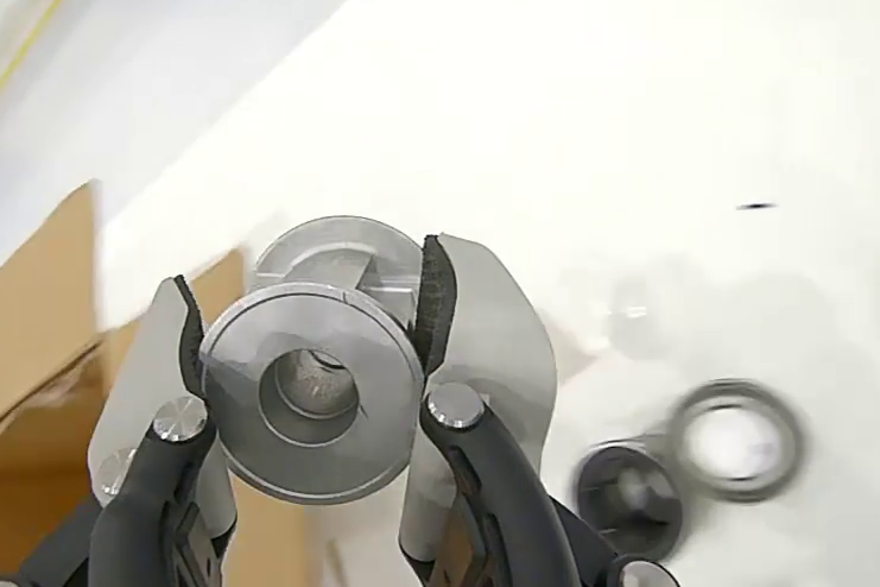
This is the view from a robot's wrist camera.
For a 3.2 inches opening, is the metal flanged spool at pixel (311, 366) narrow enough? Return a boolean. True
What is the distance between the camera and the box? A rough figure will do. 16 inches
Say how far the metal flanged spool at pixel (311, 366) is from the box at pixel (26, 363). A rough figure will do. 15 inches
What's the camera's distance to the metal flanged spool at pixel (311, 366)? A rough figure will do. 4 inches
